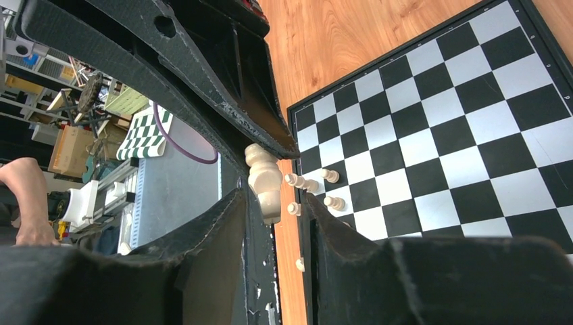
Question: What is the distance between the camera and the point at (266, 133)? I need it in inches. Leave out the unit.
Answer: 5.3

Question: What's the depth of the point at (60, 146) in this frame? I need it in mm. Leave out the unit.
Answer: 3159

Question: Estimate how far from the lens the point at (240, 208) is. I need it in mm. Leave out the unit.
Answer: 127

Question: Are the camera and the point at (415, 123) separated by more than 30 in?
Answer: No

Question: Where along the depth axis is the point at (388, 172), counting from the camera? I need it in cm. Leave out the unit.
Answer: 33.6

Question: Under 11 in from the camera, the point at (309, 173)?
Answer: No

